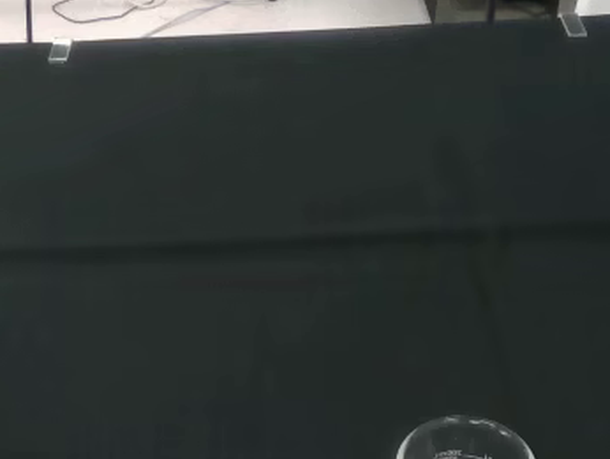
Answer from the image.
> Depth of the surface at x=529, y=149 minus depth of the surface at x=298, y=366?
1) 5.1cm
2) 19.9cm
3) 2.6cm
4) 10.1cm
2
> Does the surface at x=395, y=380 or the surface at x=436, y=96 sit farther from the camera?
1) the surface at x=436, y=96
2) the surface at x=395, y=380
1
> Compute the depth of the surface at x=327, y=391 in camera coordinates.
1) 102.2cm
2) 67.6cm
2
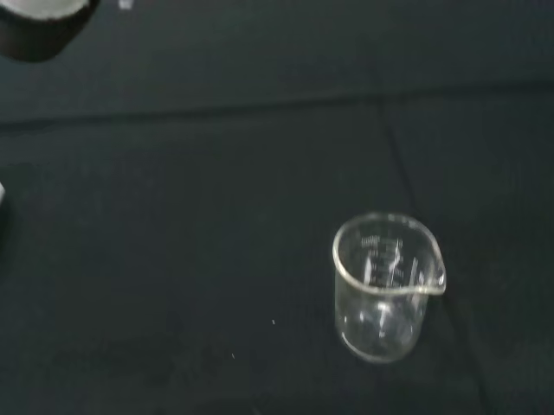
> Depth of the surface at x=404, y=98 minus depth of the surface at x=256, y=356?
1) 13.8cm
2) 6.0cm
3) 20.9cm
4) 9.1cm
3
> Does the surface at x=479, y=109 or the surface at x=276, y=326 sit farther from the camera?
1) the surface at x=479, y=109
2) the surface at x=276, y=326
1
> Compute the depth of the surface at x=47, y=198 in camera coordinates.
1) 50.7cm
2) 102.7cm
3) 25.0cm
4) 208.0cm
1
